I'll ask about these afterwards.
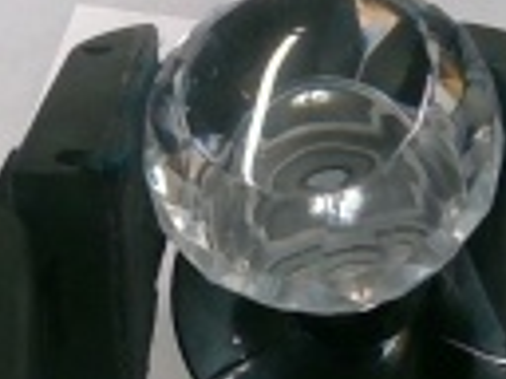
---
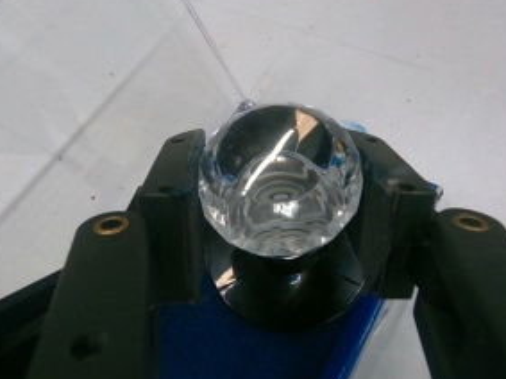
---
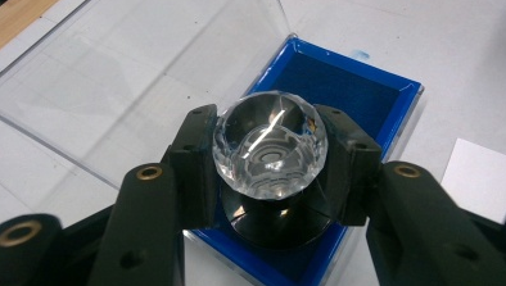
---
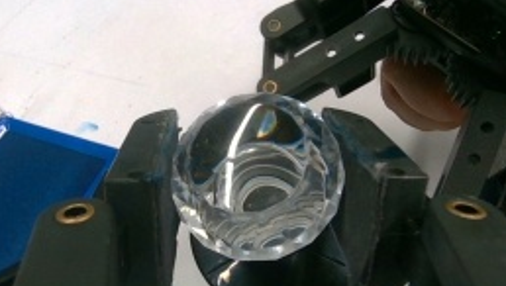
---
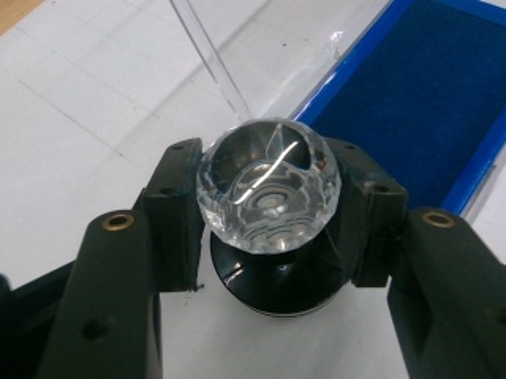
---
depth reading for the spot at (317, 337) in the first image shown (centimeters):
10.4
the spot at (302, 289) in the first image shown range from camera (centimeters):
8.1
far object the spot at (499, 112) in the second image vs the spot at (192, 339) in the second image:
spot at (499, 112) in the second image
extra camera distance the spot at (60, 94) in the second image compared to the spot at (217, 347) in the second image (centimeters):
7.9
